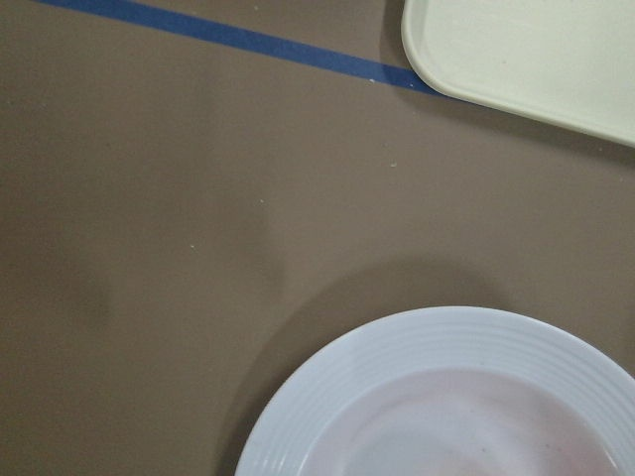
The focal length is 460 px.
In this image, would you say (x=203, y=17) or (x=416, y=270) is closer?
(x=203, y=17)

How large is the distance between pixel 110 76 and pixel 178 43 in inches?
1.41

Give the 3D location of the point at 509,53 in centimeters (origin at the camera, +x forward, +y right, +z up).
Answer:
(25.8, 10.8, 10.5)

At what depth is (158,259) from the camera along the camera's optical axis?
8.87 inches

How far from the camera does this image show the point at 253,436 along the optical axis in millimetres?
214

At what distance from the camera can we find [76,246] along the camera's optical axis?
21.7 centimetres

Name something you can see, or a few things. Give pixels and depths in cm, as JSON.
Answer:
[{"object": "round white plate", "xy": [397, 357], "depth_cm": 22.2}]

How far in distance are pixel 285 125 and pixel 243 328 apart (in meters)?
0.106

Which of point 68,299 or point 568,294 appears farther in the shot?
point 568,294

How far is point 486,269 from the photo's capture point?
263 mm

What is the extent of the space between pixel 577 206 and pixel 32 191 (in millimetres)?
294

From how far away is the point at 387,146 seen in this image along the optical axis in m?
0.247

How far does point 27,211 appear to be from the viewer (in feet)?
0.697

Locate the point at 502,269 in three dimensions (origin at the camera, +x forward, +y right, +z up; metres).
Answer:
(0.265, 0.107, -0.017)

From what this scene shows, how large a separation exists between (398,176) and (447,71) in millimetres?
62

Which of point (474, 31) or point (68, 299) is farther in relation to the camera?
point (474, 31)

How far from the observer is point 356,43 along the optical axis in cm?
24.1

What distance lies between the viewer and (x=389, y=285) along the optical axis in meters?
0.251
